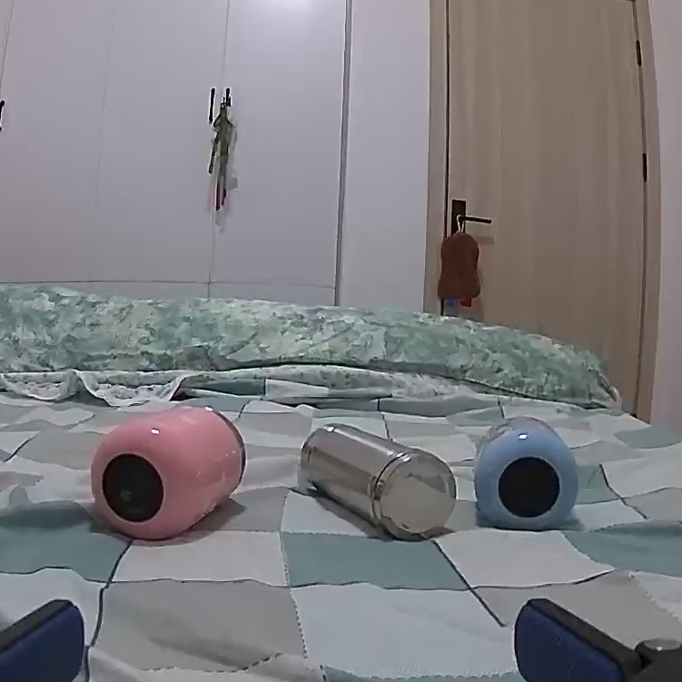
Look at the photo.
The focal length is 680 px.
- true distance the pink cup at <167, 473> to the white wardrobe at <122, 87>: 2141 millimetres
- the steel cup at <379, 482> width (real): 59 millimetres
- nearest to cam (the checked bedspread at <212, 632>|the pink cup at <167, 473>): The checked bedspread
- less depth (the door at <545, 151> vs the blue cup at <524, 473>): The blue cup
